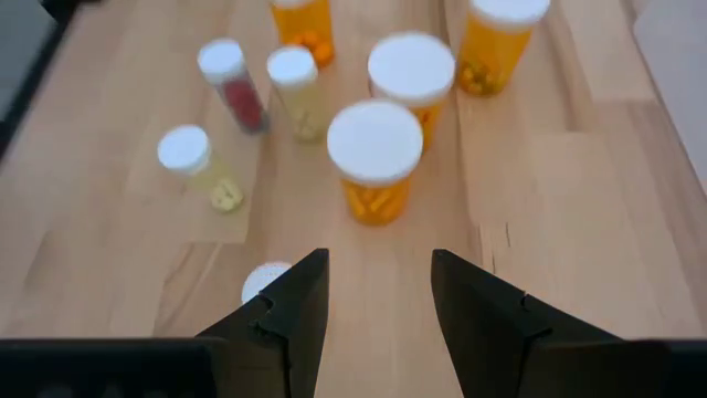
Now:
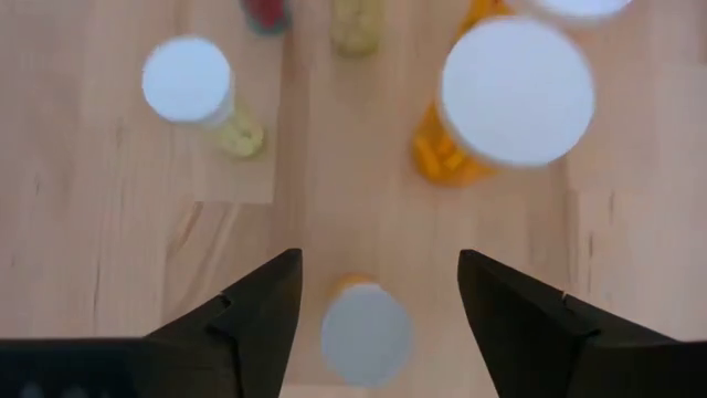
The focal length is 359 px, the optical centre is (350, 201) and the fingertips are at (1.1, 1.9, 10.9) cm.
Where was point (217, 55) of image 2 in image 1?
[202, 134]
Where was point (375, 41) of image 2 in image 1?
[320, 133]
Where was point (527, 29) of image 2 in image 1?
[379, 107]
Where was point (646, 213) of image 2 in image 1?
[537, 238]
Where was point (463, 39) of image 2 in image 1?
[339, 116]
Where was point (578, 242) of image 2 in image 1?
[483, 263]
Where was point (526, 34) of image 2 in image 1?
[379, 111]
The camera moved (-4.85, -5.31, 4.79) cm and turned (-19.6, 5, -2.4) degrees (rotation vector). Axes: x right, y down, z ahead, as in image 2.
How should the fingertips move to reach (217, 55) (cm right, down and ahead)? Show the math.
Same point in image 1: (202, 134)
Lens distortion: small
Corrected for the turn = (202, 134) rotated by (19.6, -5, 2.4) degrees = (145, -23)
Disparity in y = -23 - 55 = -78 px
Pixels from centre = -23 - 201 = -224 px
Depth = (focal length * move down - pixels from centre * move ahead) / disparity = (359 * (-5.31) - (-224) * 4.79) / (-78) = (-1906.29 - (-1072.96)) / (-78) = -833.33 / (-78) = 10.7 cm
Right of the camera = (x - centre x) * depth / focal length = (217 - 350) * 10.7 / 359 = -4.0 cm
Down from the camera = (y - centre y) * depth / focal length = (55 - 201) * 10.7 / 359 = -4.4 cm
Offset = (right, down, depth) - fingertips = (-4.0, -4.4, 10.7) - (1.1, 1.9, 10.9) = (-5.1, -6.3, -0.2) cm
Between the fingers? no
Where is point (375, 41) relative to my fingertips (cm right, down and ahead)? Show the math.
Same point in image 1: (320, 133)
Lens distortion: small
Corrected for the turn = (320, 133) rotated by (19.6, -5, 2.4) degrees = (288, -13)
Disparity in x = 288 - 375 = -87 px
Pixels from centre = 288 - 350 = -62 px
Depth = (focal length * move right - pixels from centre * move ahead) / disparity = (359 * (-4.85) - (-62) * 4.79) / (-87) = (-1741.15 - (-296.98)) / (-87) = -1444.17 / (-87) = 16.6 cm
Right of the camera = (x - centre x) * depth / focal length = (375 - 350) * 16.6 / 359 = 1.2 cm
Down from the camera = (y - centre y) * depth / focal length = (41 - 201) * 16.6 / 359 = -7.4 cm
Offset = (right, down, depth) - fingertips = (1.2, -7.4, 16.6) - (1.1, 1.9, 10.9) = (0.1, -9.3, 5.7) cm
Between the fingers? no
